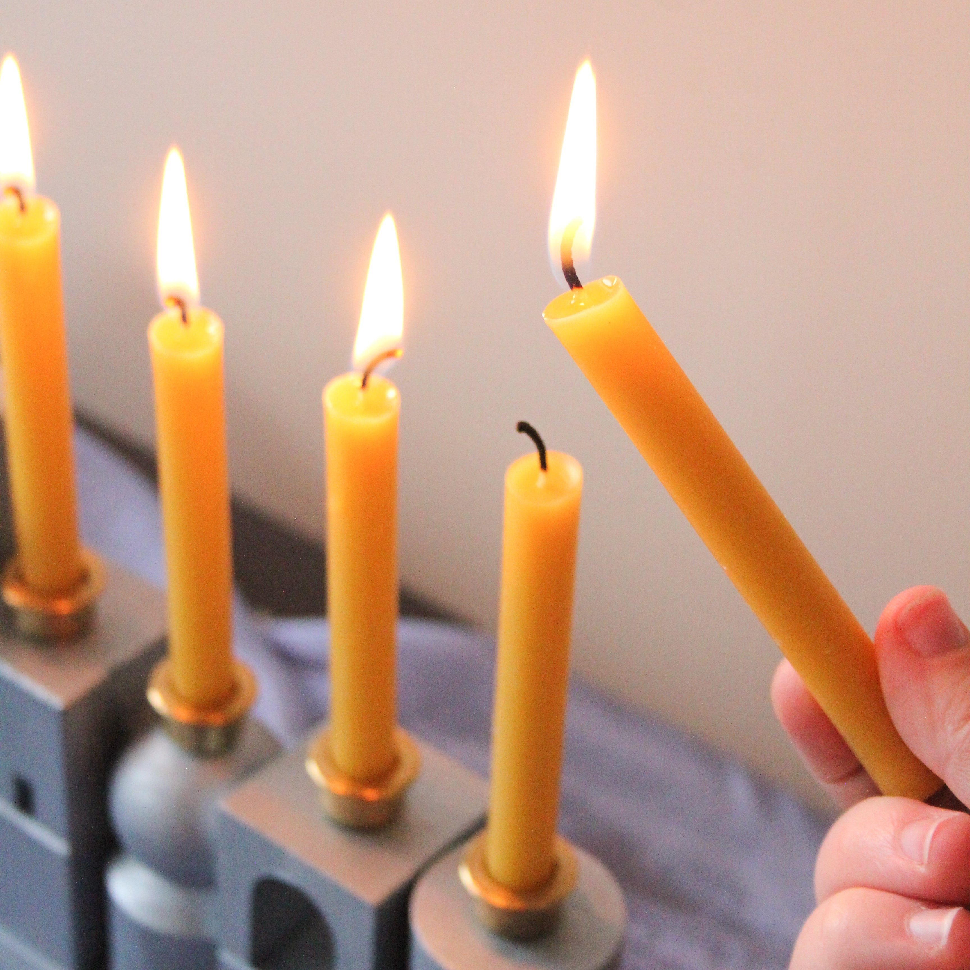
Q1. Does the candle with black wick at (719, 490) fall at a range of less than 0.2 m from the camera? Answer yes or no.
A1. no

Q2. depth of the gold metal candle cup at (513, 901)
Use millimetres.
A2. 345 mm

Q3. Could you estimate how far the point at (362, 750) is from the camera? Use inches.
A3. 14.5 in

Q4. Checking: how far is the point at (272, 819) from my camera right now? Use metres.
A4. 0.370 m

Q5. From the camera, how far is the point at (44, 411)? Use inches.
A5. 15.6 in

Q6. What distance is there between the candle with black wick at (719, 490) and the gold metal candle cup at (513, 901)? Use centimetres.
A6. 11.6 cm

